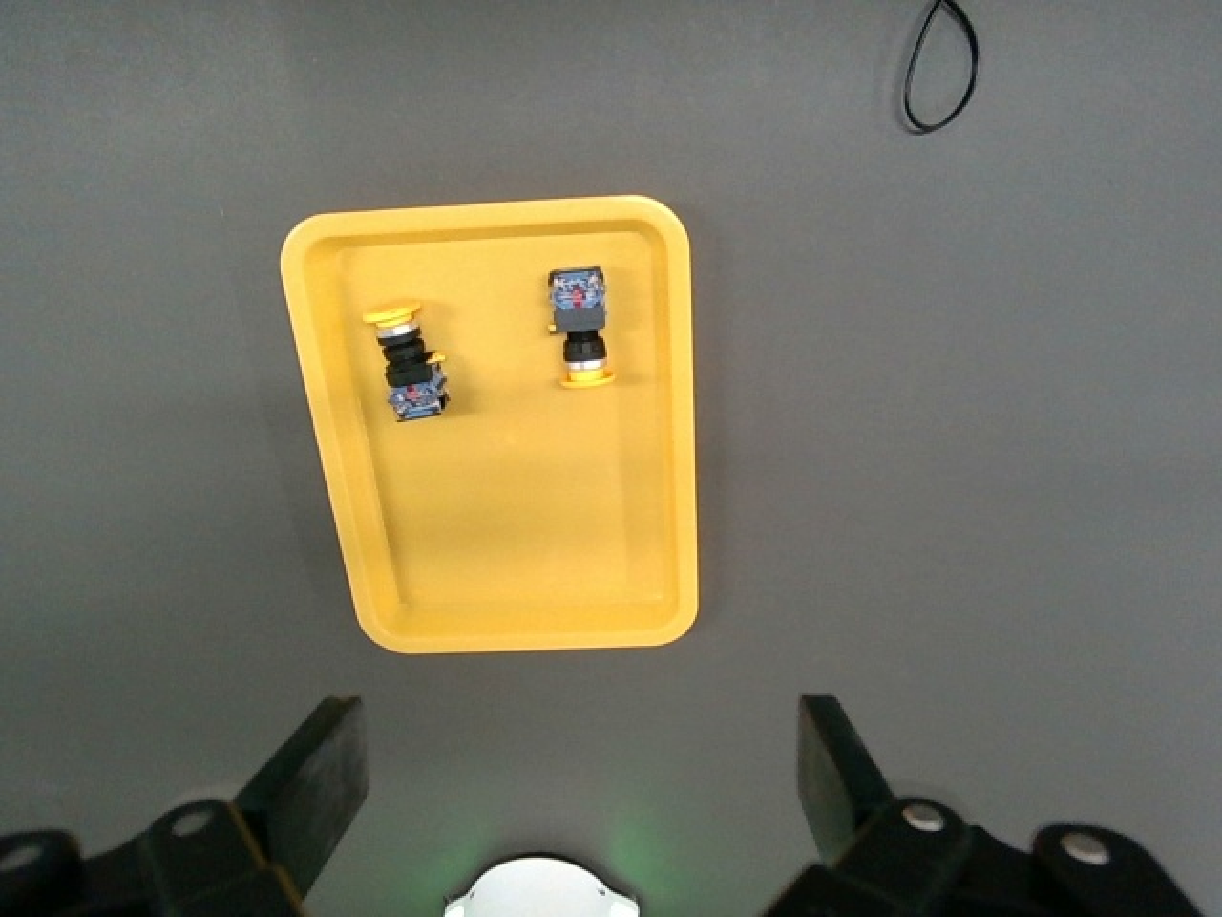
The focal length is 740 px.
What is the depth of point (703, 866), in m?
0.70
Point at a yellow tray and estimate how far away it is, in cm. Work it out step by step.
Location: (520, 520)
Opposite edges: (482, 205), (505, 648)
Size in pixels = sqrt((505 - 482)^2 + (648 - 205)^2) = 444 px
Real size ≈ 33.4 cm
Distance = focal length * real size / size in pixels = 740 * 33.4 / 444 = 55.7 cm
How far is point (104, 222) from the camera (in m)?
0.50
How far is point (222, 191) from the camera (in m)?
0.49
